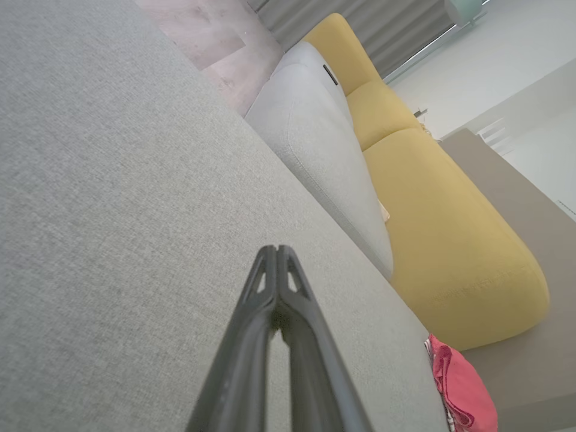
Q1. Which is further off, the spot at (x=138, y=293) or the spot at (x=403, y=48)?
A1. The spot at (x=403, y=48)

Q2. Which one is closer to the lens, the spot at (x=95, y=218) or the spot at (x=53, y=321), in this image?
A2. The spot at (x=53, y=321)

Q3. Tell which is farther away: the spot at (x=507, y=74) or the spot at (x=75, y=384).
A3. The spot at (x=507, y=74)

